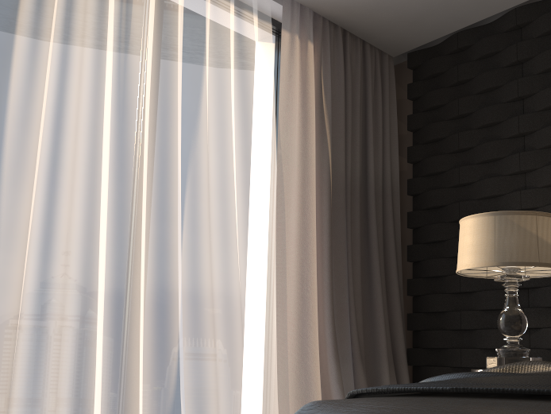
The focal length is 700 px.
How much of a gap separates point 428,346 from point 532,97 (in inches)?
57.1

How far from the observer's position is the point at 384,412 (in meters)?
1.24

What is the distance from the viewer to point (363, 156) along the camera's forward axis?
4082 millimetres

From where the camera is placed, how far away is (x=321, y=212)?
11.9 feet

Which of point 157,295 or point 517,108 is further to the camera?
point 517,108

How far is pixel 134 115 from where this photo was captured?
295cm

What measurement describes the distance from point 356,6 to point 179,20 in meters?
1.07

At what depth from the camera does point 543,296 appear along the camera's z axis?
326 cm

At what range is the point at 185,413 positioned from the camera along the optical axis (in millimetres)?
2938

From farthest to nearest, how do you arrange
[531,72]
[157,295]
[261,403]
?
1. [531,72]
2. [261,403]
3. [157,295]

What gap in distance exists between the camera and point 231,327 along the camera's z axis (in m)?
3.22

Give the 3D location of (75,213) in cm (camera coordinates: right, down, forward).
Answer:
(-75, 3, 276)

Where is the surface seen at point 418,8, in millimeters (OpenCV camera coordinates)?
(770, -1069, 3748)

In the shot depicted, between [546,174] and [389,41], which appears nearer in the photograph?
[546,174]

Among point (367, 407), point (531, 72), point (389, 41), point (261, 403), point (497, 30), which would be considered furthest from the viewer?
point (389, 41)

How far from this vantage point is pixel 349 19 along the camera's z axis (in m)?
3.93

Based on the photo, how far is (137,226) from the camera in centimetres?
288

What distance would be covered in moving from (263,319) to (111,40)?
1.42 metres

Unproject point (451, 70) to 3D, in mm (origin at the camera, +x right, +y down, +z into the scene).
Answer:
(1013, -787, 3970)

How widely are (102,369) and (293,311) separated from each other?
103 cm

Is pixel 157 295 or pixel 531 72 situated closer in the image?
pixel 157 295

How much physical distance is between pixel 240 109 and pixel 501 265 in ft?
4.93

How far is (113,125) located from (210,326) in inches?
37.2
